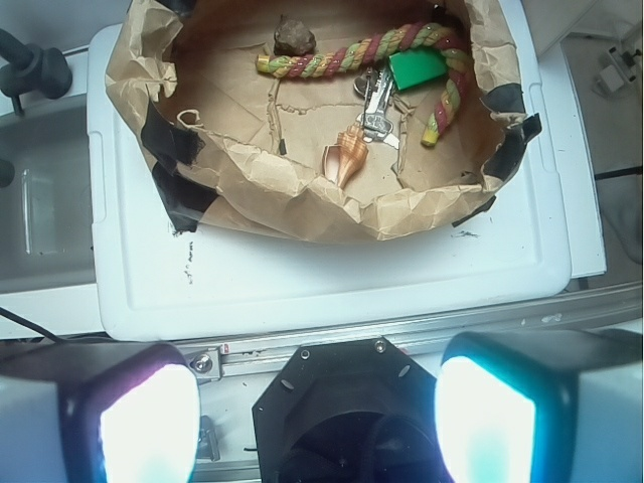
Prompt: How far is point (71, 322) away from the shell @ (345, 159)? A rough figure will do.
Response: Best guess: 29 centimeters.

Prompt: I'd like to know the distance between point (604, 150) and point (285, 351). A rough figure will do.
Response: Estimated: 36 centimeters.

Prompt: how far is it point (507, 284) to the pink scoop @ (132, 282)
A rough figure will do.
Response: I can't find the pink scoop in this picture.

